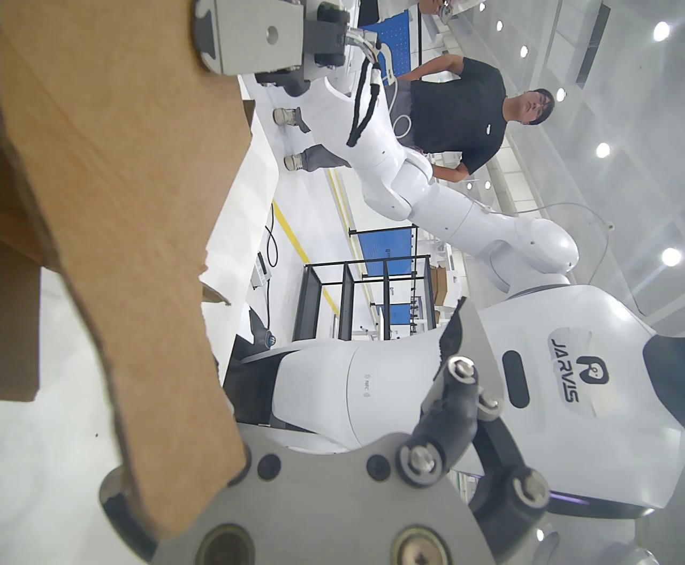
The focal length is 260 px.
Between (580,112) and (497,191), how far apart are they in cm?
160.9

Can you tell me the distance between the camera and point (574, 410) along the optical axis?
0.838 ft

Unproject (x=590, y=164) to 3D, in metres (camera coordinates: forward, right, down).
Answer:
(3.123, 3.493, -1.624)

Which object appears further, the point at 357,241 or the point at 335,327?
the point at 357,241

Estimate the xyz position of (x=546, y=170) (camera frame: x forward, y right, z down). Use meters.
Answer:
(3.872, 3.481, -1.846)

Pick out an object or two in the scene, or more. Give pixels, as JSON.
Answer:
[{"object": "carton", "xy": [117, 213]}]

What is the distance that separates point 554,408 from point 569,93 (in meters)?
5.187

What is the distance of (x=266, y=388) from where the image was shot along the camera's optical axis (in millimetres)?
718

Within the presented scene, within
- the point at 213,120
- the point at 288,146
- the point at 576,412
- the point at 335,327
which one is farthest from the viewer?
the point at 335,327

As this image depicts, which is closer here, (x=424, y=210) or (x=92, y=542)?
(x=92, y=542)

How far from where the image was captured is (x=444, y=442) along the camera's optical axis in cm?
6.4

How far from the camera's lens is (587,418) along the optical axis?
248 mm

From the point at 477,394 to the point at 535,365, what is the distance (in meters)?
0.307

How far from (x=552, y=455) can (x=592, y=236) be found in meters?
4.420

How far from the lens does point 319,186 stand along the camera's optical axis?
294.5cm

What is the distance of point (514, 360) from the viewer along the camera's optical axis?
12.56 inches

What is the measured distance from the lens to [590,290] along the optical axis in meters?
0.340

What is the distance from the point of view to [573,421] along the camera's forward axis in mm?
254
